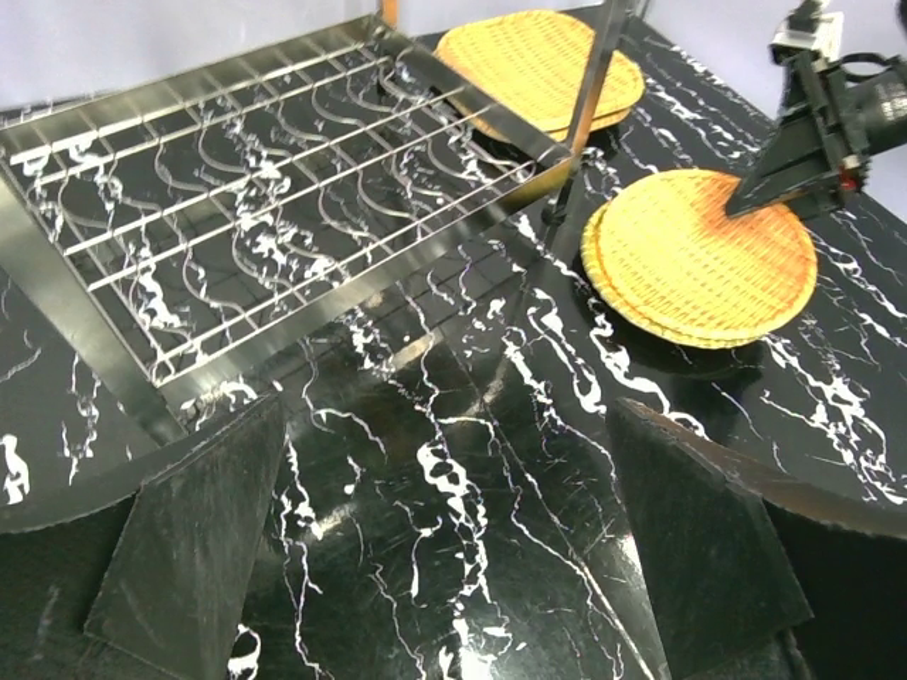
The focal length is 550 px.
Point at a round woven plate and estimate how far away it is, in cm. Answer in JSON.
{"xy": [703, 279], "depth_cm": 48.3}
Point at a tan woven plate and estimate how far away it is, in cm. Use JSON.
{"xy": [525, 57], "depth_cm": 63.7}
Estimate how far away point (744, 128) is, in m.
0.647
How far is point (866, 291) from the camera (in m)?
0.514
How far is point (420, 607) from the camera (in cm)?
32.7
